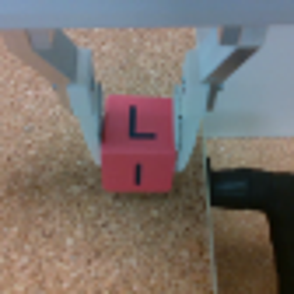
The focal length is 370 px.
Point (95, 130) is 5 centimetres above the table.
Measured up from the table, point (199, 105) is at 6 centimetres.
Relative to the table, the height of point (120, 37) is 0 centimetres.
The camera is 18 centimetres above the table.
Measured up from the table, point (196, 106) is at 6 centimetres.
